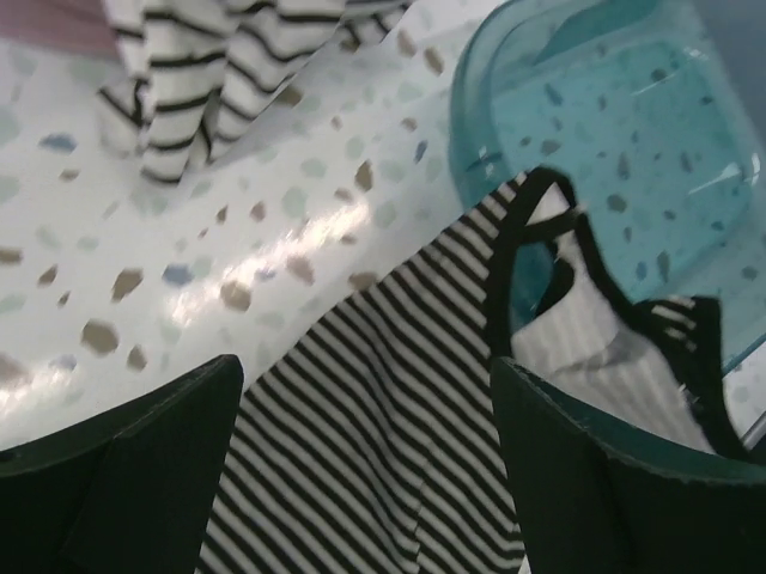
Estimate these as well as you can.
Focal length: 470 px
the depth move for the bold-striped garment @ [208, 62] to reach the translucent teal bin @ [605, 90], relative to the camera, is farther
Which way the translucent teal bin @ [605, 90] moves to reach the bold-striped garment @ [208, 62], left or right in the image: left.
